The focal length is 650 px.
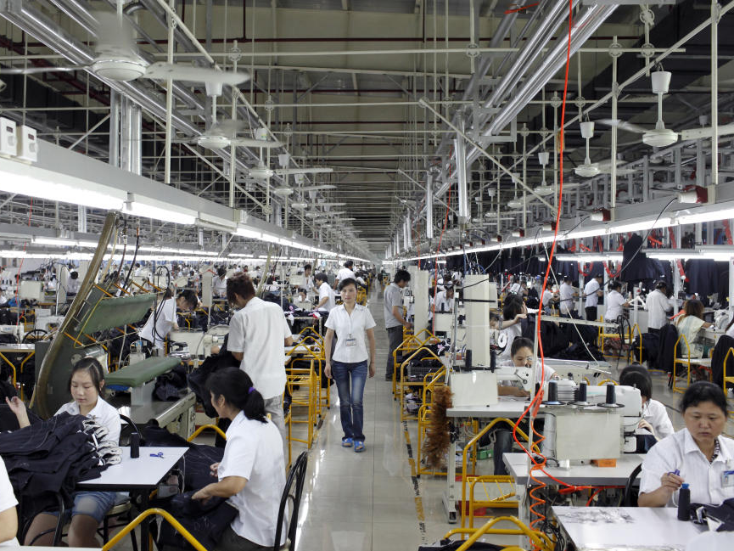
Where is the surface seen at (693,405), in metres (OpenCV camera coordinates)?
(1.63, 0.65, 3.25)

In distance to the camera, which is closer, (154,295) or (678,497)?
(678,497)

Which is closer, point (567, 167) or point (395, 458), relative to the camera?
point (395, 458)

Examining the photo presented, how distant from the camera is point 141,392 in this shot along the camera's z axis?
5.44 m

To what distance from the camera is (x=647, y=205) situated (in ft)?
16.8

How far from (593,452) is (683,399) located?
614 mm

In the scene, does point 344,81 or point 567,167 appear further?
point 567,167

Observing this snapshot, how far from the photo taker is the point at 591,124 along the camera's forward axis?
19.0ft

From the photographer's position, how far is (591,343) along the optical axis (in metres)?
12.0

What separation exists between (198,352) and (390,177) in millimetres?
11264

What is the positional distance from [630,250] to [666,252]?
728 millimetres

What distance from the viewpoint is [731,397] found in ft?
31.6

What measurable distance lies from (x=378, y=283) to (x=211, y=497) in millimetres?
49065

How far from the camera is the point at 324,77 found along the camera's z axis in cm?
873

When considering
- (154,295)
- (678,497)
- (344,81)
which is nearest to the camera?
(678,497)

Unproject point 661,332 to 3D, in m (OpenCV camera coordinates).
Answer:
(4.61, 0.89, 10.15)

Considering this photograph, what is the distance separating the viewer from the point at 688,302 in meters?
9.93

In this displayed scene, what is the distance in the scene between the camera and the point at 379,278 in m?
46.4

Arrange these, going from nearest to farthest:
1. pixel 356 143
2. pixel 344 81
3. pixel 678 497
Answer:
pixel 678 497 → pixel 344 81 → pixel 356 143

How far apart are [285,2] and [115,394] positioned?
15.7 feet

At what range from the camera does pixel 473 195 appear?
1486 cm

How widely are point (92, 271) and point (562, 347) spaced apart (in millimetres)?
7895

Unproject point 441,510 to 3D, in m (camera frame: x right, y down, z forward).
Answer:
(0.58, 1.82, 5.02)
